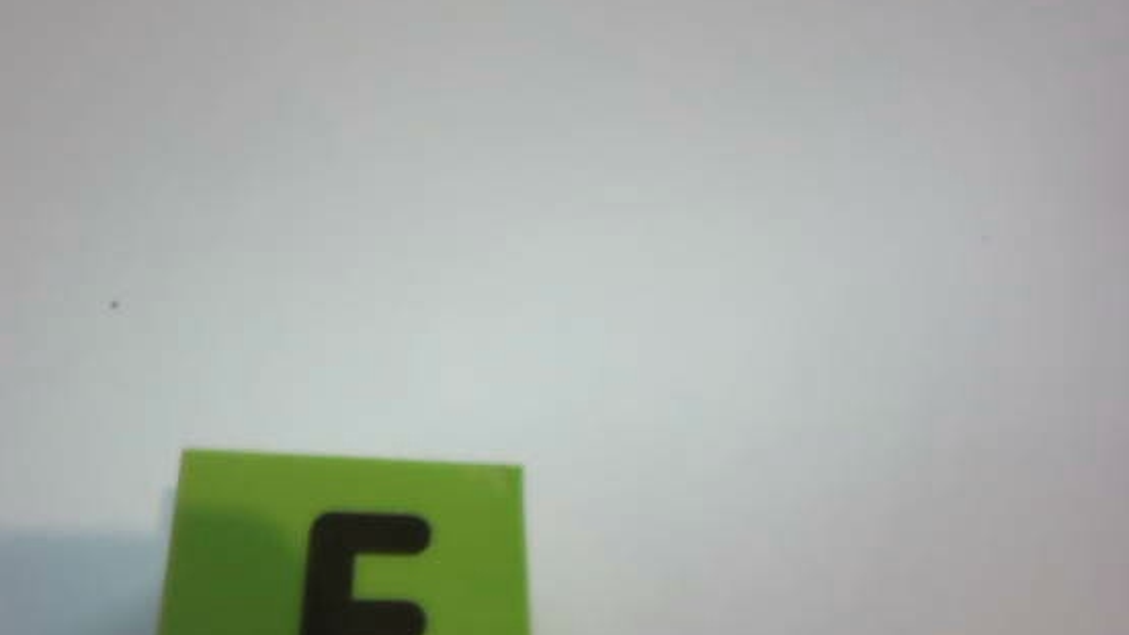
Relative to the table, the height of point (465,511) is 5.0 centimetres.
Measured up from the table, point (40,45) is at 0.0 centimetres.
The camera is 17.7 centimetres above the table.
